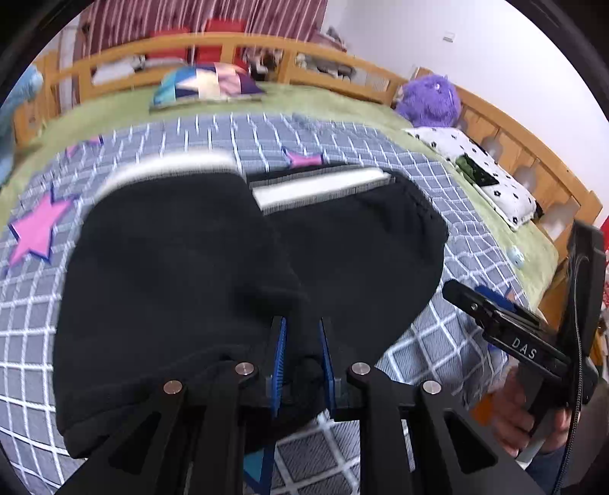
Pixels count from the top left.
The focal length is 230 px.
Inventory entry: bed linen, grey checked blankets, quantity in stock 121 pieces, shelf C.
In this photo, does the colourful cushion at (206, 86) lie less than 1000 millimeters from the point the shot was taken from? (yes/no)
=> yes
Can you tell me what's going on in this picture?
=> A black garment with white trim lies on a grey checked blanket on a wooden-railed bed, with gripper jaws reaching toward it and a hand holding another device at the right.
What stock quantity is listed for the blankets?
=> 121 pieces
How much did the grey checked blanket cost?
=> I can't tell its price from a photo.
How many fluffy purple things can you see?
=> Just one
